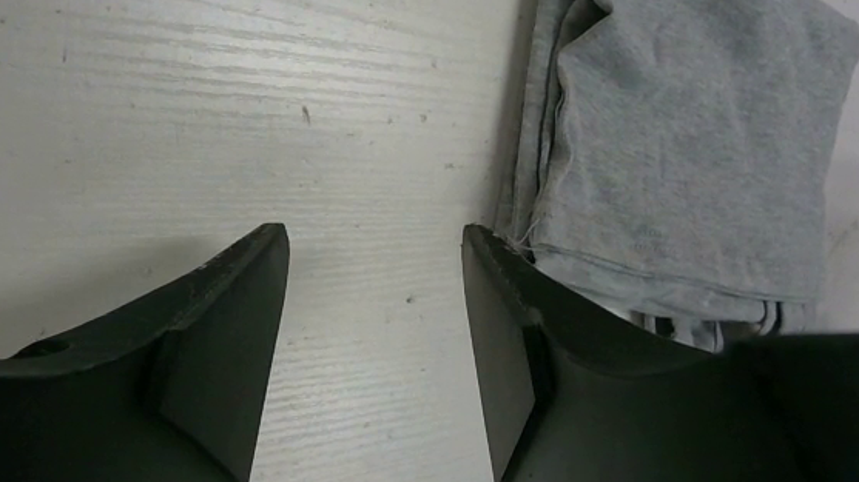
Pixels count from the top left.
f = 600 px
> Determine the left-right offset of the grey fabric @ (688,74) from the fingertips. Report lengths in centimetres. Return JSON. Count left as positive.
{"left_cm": -13.0}
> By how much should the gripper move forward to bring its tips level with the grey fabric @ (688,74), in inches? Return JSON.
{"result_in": 4.3}
